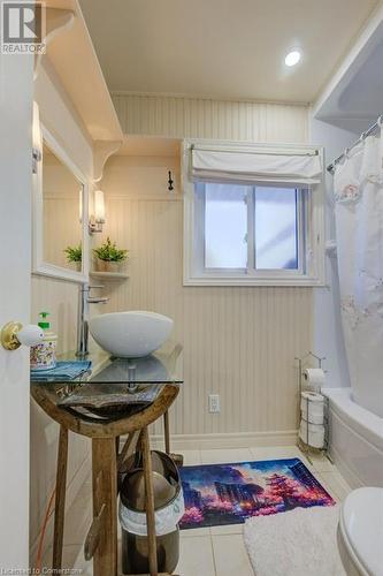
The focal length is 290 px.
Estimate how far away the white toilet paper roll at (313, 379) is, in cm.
199.5
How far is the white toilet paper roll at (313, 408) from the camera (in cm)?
195.1
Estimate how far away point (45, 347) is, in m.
1.052
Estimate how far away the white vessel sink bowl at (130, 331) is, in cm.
127.7
